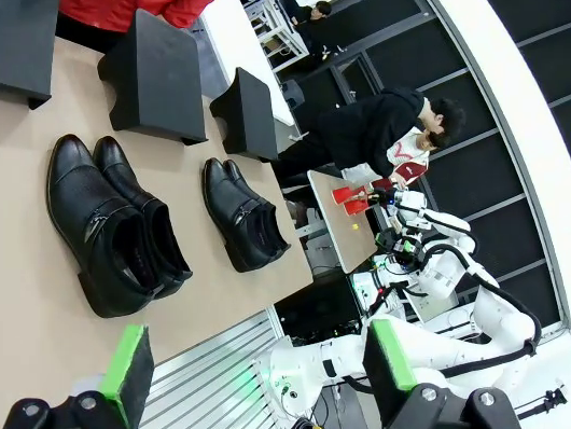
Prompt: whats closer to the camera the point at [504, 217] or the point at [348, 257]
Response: The point at [348, 257]

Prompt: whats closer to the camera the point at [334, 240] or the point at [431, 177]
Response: The point at [334, 240]

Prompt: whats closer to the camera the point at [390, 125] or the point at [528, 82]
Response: The point at [390, 125]

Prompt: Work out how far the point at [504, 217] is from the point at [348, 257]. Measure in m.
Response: About 2.71 m

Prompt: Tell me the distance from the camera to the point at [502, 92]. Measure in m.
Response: About 3.67 m

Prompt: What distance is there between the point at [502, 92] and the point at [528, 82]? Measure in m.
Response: About 0.34 m

